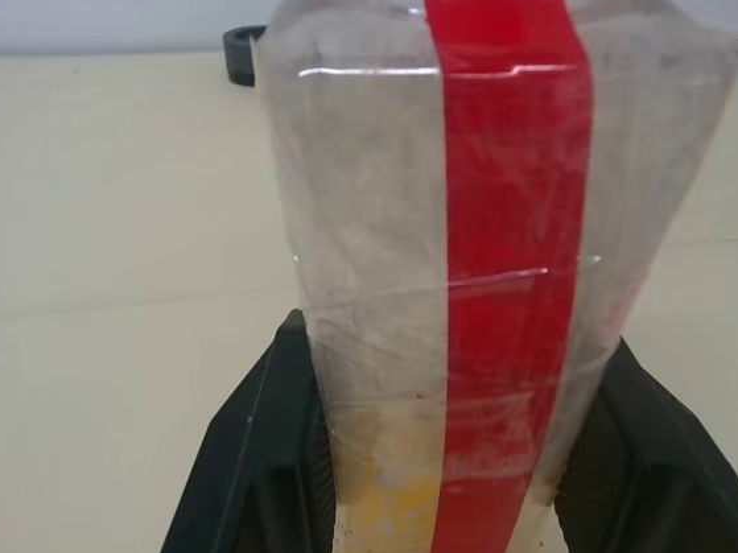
### How far does the camera sit from pixel <295, 363>? In centimetres, please.
6.9 centimetres.

### Distance, pixel <618, 515> to pixel <246, 378>? In centimetres, please.
4.8 centimetres.

### How far back from the lens is pixel <466, 535>? In centimetres, please.
7.1 centimetres.

### Quick one: depth of pixel <618, 515>? In centimetres, please.
6.0 centimetres.

### Does pixel <246, 378> sit beyond the 3 centimetres mark from the camera? Return a boolean.
True

